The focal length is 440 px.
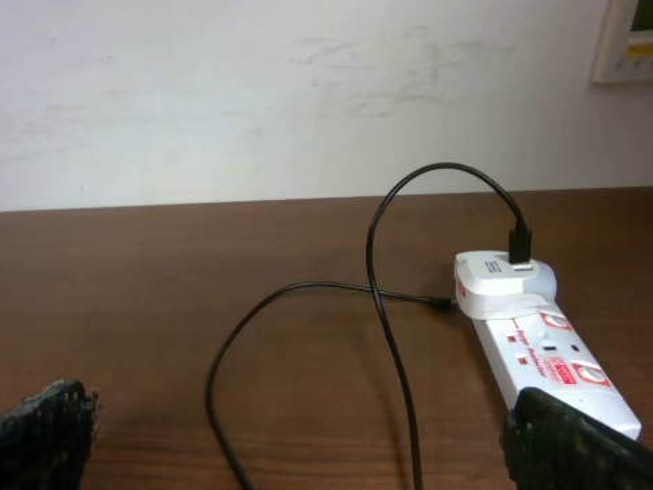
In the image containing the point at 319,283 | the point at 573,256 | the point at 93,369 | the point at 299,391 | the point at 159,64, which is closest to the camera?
the point at 299,391

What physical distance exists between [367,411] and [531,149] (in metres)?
0.454

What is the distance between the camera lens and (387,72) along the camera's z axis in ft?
1.815

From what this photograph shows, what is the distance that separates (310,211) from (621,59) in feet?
1.372

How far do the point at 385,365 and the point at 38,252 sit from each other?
447 mm

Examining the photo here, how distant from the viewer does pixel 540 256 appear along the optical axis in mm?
474

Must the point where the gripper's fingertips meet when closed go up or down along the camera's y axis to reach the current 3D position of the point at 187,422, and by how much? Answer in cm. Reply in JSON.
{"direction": "down", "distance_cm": 8.8}

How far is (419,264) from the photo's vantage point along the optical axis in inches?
18.47

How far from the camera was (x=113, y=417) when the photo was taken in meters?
0.305

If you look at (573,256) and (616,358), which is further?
(573,256)

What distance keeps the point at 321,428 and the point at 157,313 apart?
202 mm

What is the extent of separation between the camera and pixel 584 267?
453mm

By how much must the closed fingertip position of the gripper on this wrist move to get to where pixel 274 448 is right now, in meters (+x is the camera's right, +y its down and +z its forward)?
(-0.029, 0.096, 0.186)

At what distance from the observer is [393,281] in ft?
1.459

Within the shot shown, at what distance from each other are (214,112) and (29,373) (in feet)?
1.220

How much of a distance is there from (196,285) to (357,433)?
236 mm

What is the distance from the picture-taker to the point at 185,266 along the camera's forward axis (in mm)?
482

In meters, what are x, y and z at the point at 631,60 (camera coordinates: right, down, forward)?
(0.366, -0.222, 0.545)

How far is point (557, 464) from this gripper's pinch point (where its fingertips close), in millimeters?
49

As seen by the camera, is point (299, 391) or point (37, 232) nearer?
point (299, 391)

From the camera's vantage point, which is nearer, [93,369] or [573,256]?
[93,369]

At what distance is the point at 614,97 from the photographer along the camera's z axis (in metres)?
0.572

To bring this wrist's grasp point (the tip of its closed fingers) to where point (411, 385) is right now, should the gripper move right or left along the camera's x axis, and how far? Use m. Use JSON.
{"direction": "right", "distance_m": 0.067}

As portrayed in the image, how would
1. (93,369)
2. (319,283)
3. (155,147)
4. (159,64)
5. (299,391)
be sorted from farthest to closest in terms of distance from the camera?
1. (155,147)
2. (159,64)
3. (319,283)
4. (93,369)
5. (299,391)

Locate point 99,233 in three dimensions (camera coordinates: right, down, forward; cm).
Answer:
(-29.7, -1.5, 56.2)

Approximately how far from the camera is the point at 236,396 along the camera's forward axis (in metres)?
0.320

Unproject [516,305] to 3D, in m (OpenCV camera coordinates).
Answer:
(0.143, 0.046, 0.340)
